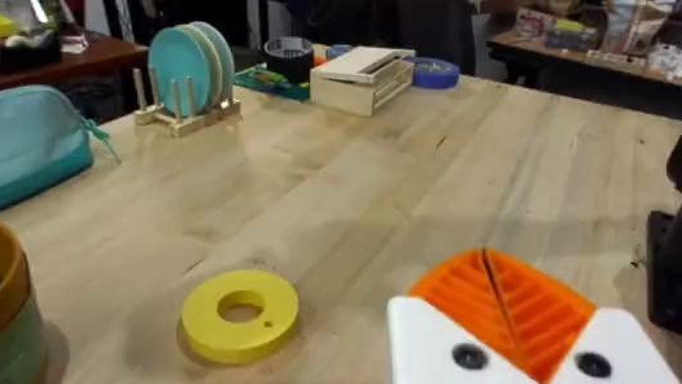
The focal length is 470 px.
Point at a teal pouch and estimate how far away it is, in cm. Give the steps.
Position in the image: (16, 143)
Opposite edges: (15, 89), (35, 193)
Size in pixels = √((35 - 15)² + (193 - 89)²) = 106 px
True size ≈ 11.1 cm
Depth = focal length · true size / size in pixels = 470 · 11.1 / 106 = 49.2 cm
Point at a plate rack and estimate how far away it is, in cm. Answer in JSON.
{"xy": [187, 126], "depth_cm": 65.6}
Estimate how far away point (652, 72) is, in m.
1.45
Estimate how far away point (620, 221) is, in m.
0.54
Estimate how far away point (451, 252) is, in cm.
46.9
